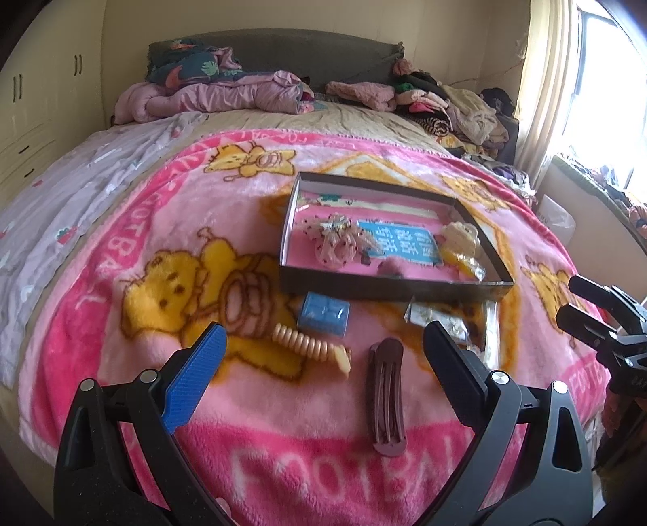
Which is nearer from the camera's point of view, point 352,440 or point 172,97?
point 352,440

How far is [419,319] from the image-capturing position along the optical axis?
0.233 m

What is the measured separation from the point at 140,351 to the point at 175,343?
3.7 centimetres

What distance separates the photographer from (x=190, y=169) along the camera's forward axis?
462 mm

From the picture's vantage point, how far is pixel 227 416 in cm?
15.3

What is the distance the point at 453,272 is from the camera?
1.034 ft

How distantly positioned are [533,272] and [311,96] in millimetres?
1679

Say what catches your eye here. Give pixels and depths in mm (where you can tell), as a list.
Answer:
- peach-coloured spiral hair tie (311, 348)
- frilly pink dotted hair ornament (337, 239): 290 mm
- shallow dark tray (387, 288): 251 mm
- dark brown hair clip (384, 395): 182 mm
- pink bear-print blanket (121, 226): 301 mm
- small blue box (323, 313): 218 mm

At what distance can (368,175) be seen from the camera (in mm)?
524

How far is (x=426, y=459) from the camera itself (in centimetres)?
14.9

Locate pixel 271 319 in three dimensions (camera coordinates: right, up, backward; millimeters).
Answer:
(-50, -59, -232)

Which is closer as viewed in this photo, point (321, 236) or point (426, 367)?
point (426, 367)

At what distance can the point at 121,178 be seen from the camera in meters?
0.422

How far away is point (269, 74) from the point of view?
3.321ft

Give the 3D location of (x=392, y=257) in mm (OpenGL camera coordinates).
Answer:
(76, 1, -268)

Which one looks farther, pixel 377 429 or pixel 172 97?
pixel 172 97

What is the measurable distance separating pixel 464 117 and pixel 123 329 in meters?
1.999

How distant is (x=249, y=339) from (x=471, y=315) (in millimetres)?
256
